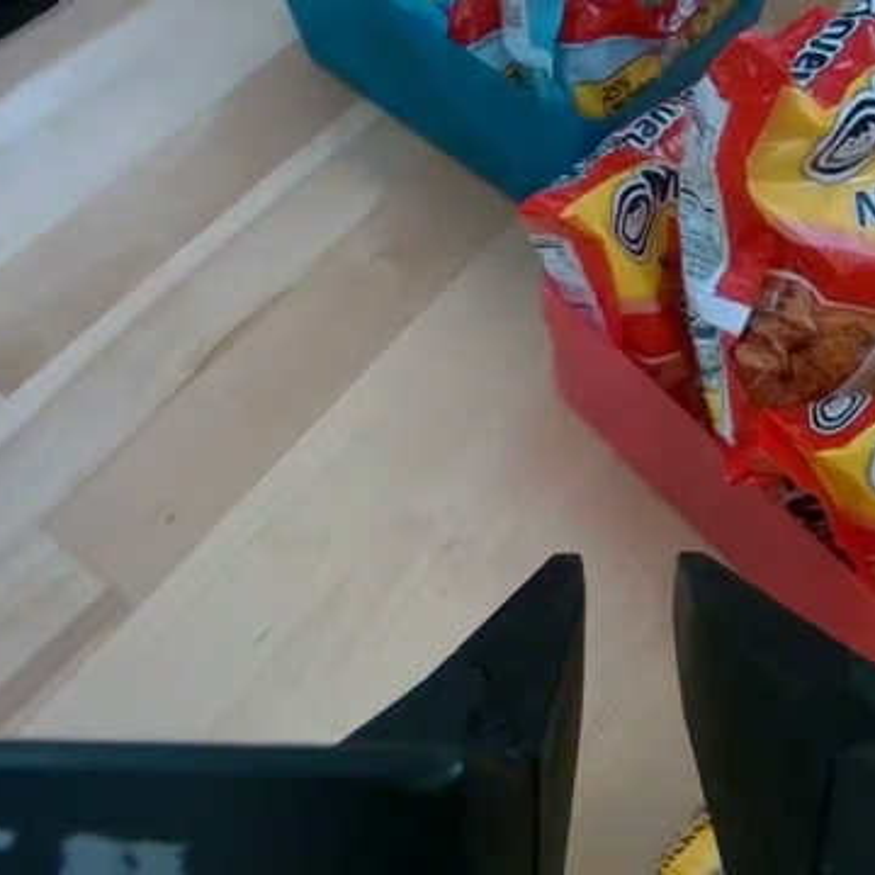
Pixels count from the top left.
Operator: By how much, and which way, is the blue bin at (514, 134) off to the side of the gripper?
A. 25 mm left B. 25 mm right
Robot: A
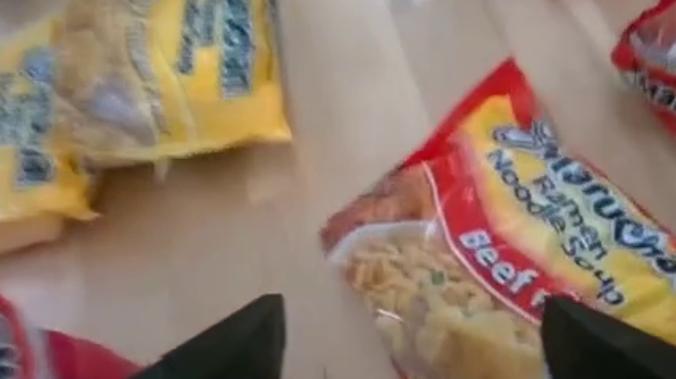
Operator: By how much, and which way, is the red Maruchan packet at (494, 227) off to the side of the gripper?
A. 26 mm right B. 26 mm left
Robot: A
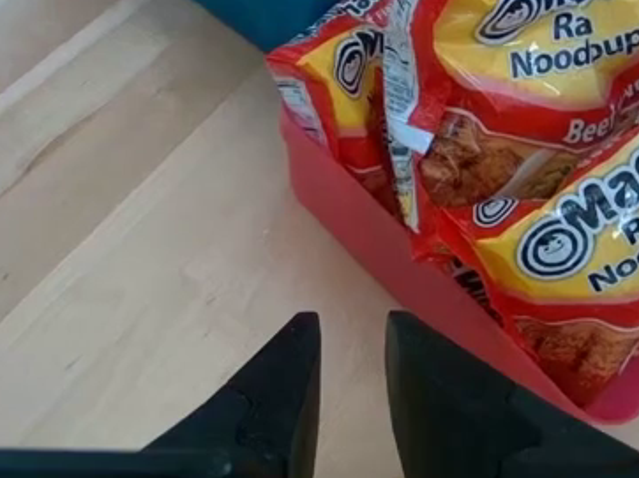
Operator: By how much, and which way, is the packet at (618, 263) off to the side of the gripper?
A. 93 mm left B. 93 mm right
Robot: B
